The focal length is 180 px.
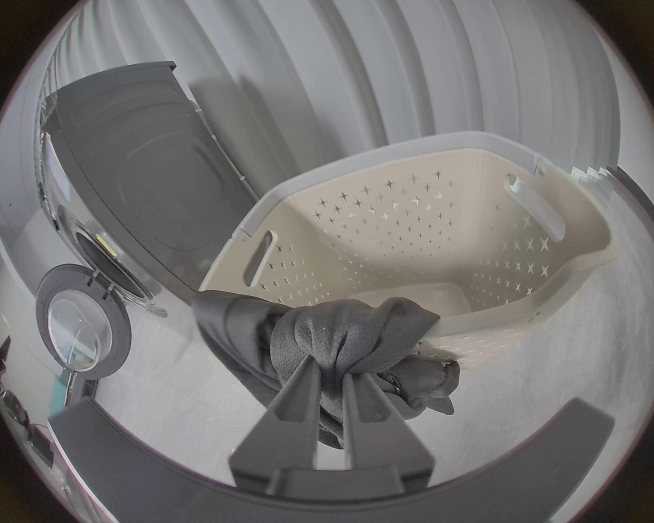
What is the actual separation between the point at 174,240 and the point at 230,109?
53.7 cm

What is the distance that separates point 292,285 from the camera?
32.3 centimetres

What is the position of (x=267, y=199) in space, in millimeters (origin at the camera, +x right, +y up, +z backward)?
(-105, 108, -290)

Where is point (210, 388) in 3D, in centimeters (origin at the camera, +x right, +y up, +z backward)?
(-41.0, -44.7, -46.4)

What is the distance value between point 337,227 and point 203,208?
12.67 inches

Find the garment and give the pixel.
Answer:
(340,333)

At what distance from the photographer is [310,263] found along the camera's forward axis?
37.5 cm

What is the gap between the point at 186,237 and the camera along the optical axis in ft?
1.017

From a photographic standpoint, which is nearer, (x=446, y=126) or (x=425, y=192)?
(x=425, y=192)

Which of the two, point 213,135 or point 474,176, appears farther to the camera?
point 213,135

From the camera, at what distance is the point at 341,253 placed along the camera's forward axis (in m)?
0.406

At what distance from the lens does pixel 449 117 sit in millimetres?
417

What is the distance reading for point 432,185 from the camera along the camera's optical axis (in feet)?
0.822

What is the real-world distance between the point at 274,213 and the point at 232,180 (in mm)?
291

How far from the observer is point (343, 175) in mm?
276

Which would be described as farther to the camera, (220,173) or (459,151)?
(220,173)

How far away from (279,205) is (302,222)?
0.057 m

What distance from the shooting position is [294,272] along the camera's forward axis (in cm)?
33.5
